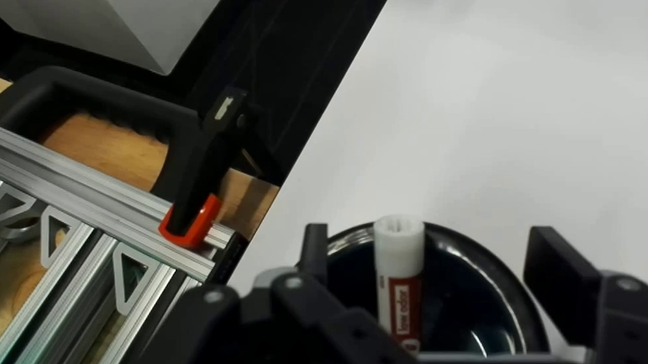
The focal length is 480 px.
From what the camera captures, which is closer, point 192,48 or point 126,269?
point 126,269

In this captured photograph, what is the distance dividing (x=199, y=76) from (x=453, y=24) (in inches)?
50.99

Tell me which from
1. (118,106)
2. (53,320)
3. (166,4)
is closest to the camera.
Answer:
(53,320)

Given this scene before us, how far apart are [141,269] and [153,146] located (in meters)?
0.126

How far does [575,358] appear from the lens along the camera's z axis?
233 millimetres

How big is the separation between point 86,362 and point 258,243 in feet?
0.449

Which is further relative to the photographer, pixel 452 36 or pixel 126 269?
pixel 452 36

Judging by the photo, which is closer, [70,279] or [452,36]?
[70,279]

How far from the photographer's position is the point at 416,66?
345 mm

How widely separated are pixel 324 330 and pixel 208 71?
153.1 centimetres

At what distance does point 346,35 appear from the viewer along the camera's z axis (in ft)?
4.843

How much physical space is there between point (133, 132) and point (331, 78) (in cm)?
103.3

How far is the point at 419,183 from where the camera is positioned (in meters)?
0.301

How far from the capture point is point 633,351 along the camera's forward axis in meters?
0.087

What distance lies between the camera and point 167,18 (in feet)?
4.500

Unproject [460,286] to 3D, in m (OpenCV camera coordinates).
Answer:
(0.055, 0.042, 0.191)

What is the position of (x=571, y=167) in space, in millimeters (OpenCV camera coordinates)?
(146, -9, 281)

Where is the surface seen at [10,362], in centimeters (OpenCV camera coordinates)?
(-19.8, 11.4, 30.8)

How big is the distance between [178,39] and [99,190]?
1.185 metres

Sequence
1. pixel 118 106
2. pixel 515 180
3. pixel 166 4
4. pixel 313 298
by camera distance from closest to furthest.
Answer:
pixel 313 298 < pixel 515 180 < pixel 118 106 < pixel 166 4

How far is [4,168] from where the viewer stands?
38.6 centimetres

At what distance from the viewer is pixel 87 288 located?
0.318 meters

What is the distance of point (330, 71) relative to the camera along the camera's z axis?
1.422m
